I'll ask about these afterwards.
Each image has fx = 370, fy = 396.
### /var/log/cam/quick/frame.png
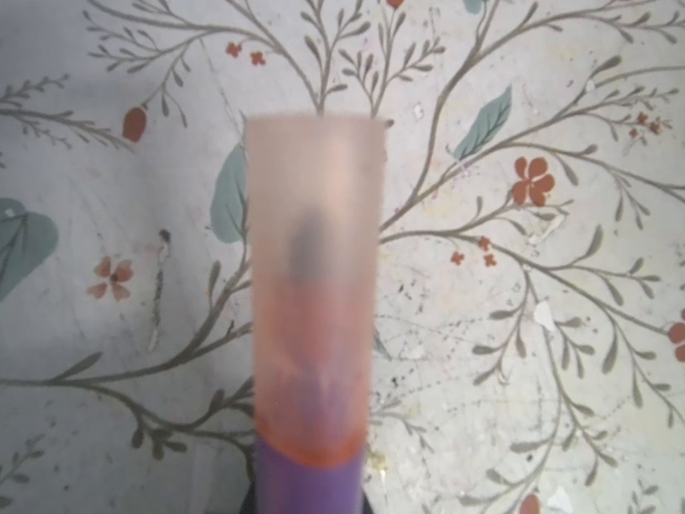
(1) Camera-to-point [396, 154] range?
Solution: I'd say 11.3cm.
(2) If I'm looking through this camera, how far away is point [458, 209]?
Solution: 11.7cm, roughly.
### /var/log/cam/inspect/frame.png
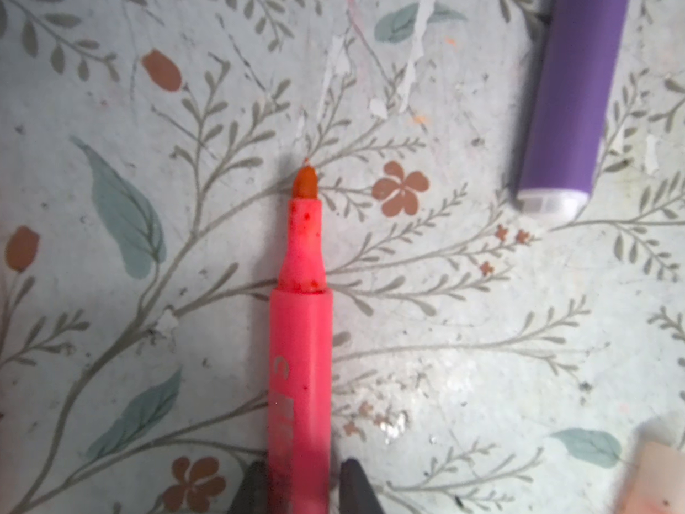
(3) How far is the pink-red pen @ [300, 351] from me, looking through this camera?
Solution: Looks like 8.0cm.
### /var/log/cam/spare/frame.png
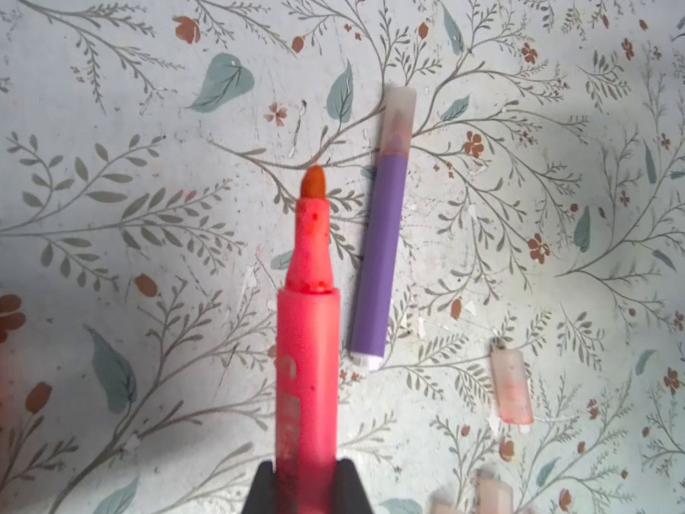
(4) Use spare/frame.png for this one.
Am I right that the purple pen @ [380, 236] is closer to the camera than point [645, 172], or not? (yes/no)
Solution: Yes
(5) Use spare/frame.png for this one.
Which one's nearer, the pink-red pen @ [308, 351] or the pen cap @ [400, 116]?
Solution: The nearer one is the pink-red pen.
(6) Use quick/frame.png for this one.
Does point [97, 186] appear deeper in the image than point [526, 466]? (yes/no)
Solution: No
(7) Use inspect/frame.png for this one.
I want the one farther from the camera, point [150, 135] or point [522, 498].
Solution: Point [522, 498], by depth.
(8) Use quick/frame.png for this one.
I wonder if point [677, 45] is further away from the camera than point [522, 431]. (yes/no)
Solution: Yes
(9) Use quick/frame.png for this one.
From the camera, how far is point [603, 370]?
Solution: Estimated at 12.7cm.
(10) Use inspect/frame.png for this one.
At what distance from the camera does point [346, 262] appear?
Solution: Close to 9.6cm.
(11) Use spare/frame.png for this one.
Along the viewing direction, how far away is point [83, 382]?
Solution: The depth is 12.2cm.
